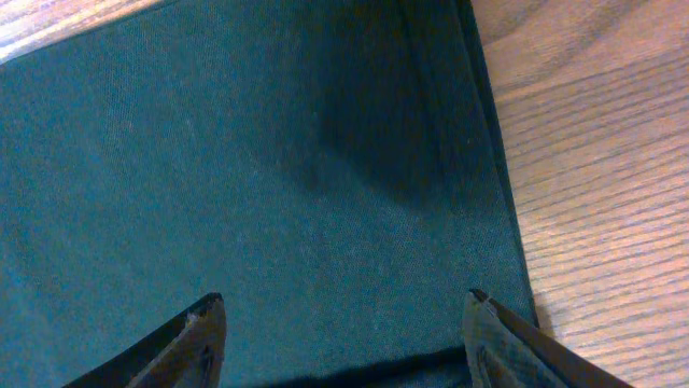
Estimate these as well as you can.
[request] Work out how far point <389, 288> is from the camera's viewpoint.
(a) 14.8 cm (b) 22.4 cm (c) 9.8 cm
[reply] a
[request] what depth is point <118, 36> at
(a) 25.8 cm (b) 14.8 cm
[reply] b
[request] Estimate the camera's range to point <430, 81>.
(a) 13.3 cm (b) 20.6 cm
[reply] a
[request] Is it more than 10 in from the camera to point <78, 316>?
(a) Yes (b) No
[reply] b
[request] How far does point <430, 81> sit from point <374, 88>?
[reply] 2.1 cm
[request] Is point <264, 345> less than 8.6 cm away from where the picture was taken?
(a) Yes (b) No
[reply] b
